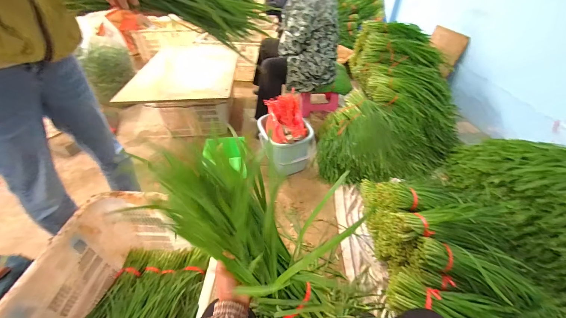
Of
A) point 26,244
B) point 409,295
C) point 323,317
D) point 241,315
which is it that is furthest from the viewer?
point 26,244

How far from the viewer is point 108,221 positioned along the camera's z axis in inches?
32.63

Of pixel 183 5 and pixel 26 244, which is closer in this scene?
pixel 183 5

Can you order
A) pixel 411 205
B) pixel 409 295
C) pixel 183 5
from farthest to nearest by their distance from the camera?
pixel 411 205
pixel 409 295
pixel 183 5

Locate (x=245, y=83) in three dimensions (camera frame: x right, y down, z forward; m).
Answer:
(-0.334, -0.674, 2.166)

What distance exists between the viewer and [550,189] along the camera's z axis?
0.854 metres

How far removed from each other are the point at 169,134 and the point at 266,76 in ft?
2.500

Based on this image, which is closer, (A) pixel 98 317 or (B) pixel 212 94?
(A) pixel 98 317

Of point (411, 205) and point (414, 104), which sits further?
point (414, 104)

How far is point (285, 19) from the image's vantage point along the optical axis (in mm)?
1492

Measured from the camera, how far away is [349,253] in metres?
1.012

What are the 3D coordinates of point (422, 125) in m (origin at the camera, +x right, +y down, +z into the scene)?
(0.776, -0.186, 1.356)

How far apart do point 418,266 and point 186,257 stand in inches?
31.43

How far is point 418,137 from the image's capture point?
135.6 cm

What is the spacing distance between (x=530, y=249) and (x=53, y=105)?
163.8 centimetres

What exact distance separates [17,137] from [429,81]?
1699 mm

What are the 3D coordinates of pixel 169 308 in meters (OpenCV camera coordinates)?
(-0.318, 0.420, 0.683)

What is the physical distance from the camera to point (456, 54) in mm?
1789

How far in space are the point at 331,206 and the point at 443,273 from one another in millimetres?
531

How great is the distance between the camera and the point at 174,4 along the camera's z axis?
1.745 ft

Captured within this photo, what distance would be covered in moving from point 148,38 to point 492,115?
2.955 metres

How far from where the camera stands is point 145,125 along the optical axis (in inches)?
74.20

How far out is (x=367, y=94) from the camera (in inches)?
58.08
